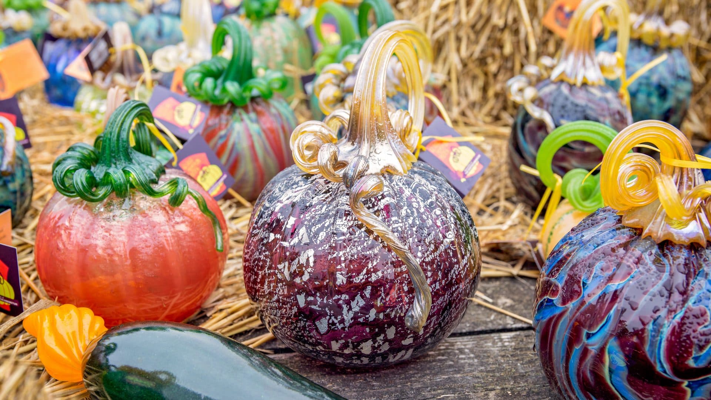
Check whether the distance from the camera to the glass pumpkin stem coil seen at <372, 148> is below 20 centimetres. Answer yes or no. no
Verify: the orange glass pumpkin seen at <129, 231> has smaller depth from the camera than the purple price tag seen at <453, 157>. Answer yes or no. yes
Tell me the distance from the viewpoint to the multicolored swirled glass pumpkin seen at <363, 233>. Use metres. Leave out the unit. 0.548
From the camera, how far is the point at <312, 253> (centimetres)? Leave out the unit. 54.9
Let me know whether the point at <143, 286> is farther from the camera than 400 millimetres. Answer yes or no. yes
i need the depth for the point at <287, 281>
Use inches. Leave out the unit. 21.9
